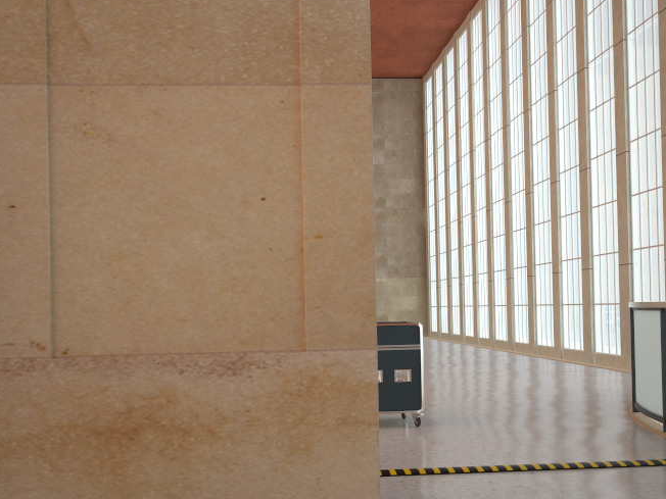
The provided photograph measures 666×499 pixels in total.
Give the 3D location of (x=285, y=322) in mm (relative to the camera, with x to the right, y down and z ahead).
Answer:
(-368, 570, 6975)

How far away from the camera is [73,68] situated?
6971 mm

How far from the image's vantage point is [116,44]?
7011 mm

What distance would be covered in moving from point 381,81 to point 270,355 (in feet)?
185

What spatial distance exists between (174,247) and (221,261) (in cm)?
37

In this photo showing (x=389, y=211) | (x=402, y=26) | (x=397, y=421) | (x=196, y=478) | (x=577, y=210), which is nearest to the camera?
(x=196, y=478)

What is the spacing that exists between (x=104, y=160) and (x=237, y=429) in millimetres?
2285

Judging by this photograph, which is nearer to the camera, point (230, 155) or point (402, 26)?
point (230, 155)

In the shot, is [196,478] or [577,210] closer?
[196,478]

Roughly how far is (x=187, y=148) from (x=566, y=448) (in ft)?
21.1

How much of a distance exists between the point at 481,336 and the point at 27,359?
137ft

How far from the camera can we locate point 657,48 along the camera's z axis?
26415mm

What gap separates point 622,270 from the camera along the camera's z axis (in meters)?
28.5

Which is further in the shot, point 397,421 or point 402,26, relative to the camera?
point 402,26

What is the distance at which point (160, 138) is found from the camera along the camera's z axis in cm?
699

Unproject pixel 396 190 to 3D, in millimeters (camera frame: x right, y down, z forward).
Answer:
(4351, -4016, 61873)

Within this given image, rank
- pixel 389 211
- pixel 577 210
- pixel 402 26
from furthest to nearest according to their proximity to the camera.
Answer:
pixel 389 211 → pixel 402 26 → pixel 577 210

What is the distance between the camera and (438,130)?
2276 inches

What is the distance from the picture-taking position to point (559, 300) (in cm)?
3453

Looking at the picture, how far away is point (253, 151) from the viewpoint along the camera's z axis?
704cm

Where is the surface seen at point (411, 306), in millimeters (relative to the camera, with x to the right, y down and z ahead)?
(5325, 3909, 61458)

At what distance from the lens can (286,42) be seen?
712 cm

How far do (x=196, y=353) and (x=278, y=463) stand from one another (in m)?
1.05
